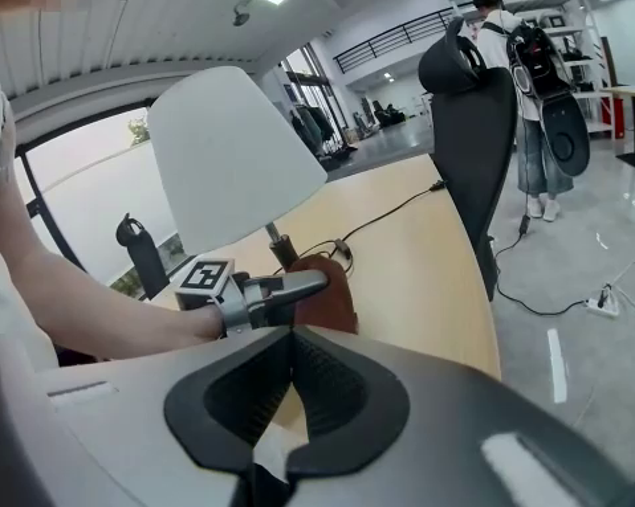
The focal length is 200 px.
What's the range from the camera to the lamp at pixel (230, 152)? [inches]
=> 5.6
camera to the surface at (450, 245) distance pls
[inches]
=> 12.8
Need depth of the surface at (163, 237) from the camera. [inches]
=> 79.8
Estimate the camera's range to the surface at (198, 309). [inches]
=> 8.0
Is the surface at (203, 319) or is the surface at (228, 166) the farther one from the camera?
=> surface at (203, 319)
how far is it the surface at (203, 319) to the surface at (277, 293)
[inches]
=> 3.4
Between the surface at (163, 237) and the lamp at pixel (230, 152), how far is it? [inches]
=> 102.8
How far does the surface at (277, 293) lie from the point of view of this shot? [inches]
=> 8.9
